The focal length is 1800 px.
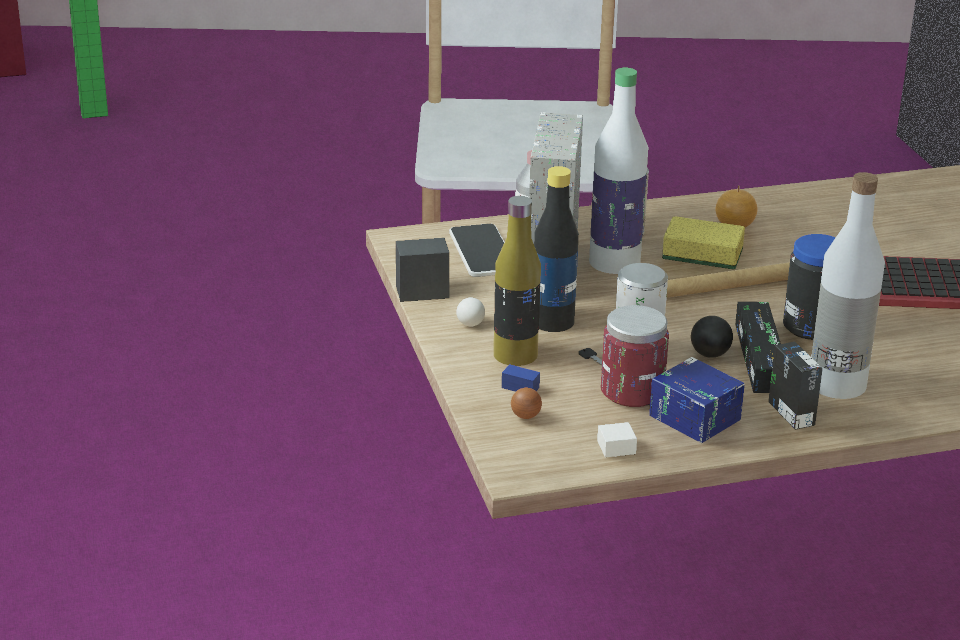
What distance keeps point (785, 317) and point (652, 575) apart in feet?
3.19

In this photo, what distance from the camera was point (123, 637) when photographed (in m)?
3.15

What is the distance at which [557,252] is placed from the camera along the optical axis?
7.934 feet

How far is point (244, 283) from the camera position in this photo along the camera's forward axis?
4.26 m

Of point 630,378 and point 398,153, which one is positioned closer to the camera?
point 630,378

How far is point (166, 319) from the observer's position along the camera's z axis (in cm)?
410.8

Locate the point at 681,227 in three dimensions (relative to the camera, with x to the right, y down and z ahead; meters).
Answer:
(0.300, -0.138, 2.677)

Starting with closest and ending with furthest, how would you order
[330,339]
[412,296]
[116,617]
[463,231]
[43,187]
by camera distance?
[412,296] → [463,231] → [116,617] → [330,339] → [43,187]

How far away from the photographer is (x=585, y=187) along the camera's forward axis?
3723 millimetres

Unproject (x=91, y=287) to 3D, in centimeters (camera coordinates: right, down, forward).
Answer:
(-91.4, -7.6, 423.1)

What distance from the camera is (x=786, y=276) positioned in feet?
8.55

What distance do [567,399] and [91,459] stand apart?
62.17 inches

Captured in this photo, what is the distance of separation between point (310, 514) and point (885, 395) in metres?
1.44

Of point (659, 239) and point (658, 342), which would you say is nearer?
point (658, 342)

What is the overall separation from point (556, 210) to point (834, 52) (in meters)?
3.41

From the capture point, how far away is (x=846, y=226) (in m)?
2.26

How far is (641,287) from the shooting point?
7.713 ft

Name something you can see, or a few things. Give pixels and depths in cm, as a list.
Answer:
- box (757,342): 239.2 cm
- jar (633,354): 227.4 cm
